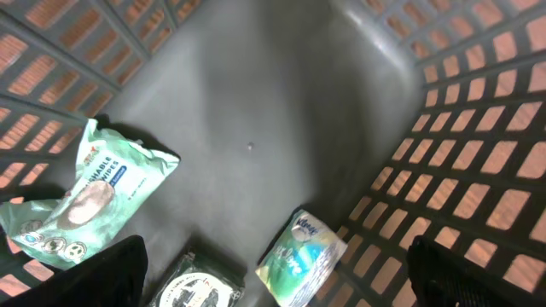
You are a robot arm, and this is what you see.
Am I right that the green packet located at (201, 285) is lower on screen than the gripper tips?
yes
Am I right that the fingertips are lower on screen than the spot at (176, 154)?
yes
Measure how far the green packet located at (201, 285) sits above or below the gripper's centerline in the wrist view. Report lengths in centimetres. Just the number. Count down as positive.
13.1
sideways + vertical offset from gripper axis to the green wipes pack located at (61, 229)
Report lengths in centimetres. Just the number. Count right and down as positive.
-15.6, 6.7
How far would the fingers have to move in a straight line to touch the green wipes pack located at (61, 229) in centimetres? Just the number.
19.0
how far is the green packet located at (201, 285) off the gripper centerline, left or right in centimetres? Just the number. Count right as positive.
-6.2
